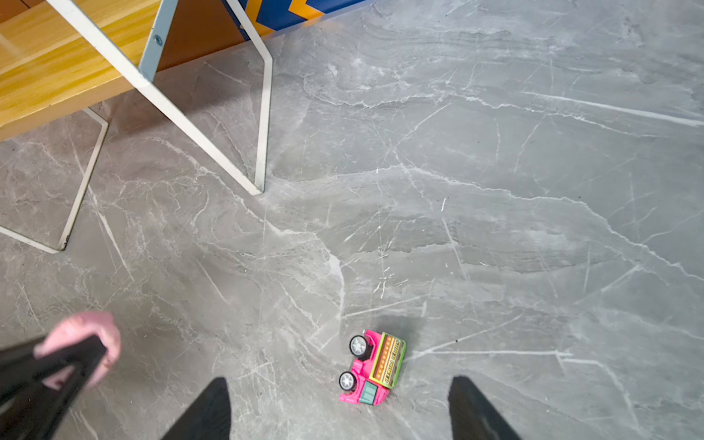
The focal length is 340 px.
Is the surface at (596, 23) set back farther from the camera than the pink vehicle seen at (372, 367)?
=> Yes.
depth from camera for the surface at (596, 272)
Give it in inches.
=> 9.5in.
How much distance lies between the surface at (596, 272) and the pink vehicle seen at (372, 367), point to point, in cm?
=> 16.4cm.
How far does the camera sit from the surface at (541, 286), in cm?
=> 24.6cm.
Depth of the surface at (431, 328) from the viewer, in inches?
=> 10.1in.
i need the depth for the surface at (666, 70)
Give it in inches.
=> 11.1in.
